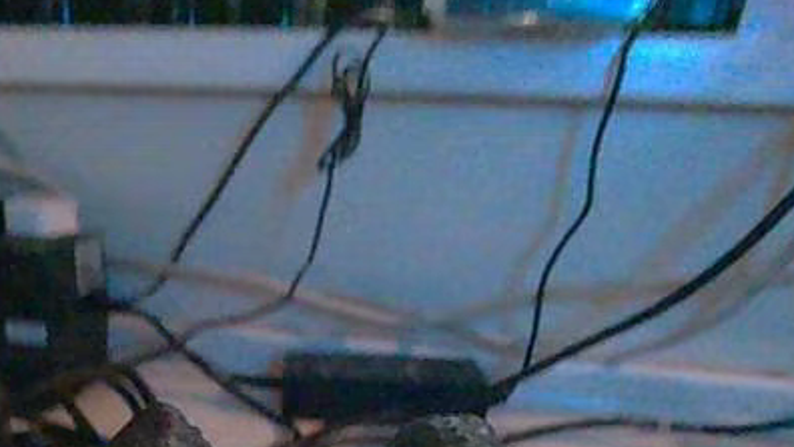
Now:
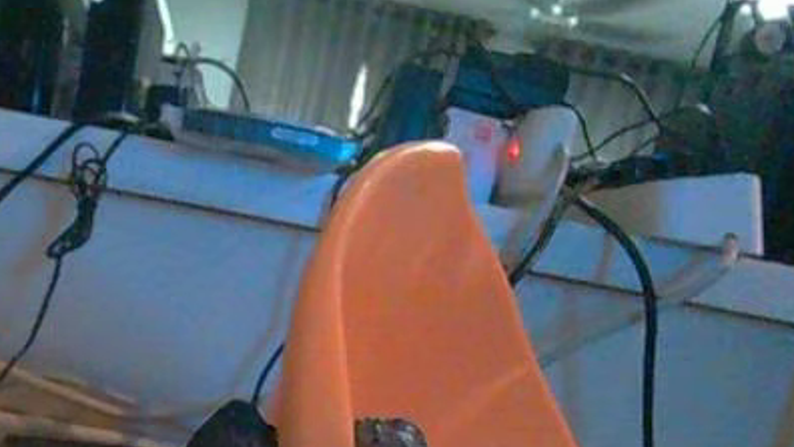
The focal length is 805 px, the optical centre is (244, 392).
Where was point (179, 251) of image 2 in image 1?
[446, 148]
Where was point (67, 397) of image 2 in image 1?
[342, 311]
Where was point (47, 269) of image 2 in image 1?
[318, 184]
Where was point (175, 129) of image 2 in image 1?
[438, 17]
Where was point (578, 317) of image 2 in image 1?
out of view
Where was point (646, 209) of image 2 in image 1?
out of view
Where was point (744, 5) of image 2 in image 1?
out of view
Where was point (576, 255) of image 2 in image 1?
out of view
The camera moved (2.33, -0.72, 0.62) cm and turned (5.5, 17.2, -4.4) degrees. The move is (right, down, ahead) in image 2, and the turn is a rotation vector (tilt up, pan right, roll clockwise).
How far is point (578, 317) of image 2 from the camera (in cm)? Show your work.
Same point in image 1: out of view, so can't triangulate
Depth ≈ 54.8 cm
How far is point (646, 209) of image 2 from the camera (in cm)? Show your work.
Same point in image 1: out of view, so can't triangulate
Depth ≈ 50.9 cm
